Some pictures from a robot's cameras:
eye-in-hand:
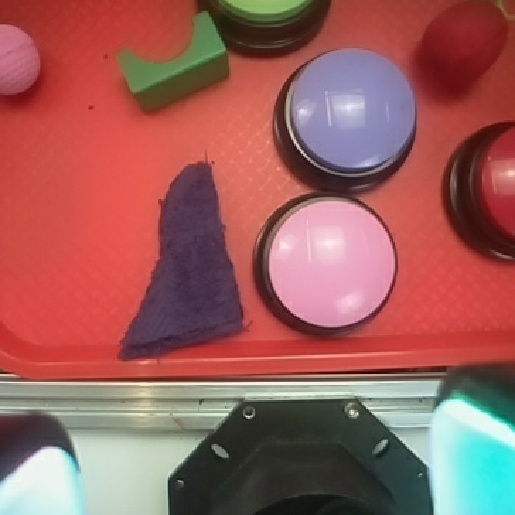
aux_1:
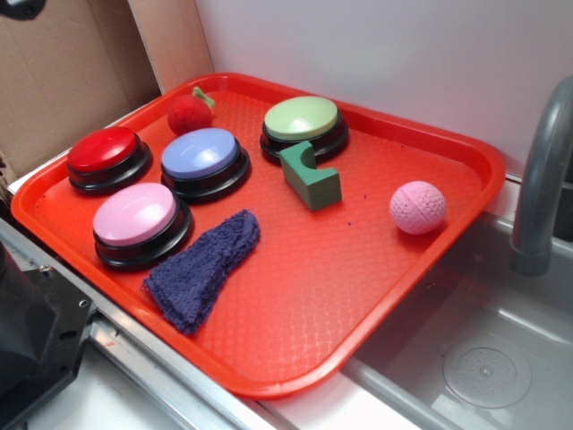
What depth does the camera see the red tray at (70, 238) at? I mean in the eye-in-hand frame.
295 millimeters.

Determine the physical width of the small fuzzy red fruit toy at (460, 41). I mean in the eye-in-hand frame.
56 millimeters.

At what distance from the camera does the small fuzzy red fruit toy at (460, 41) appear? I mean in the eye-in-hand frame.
257 millimeters.

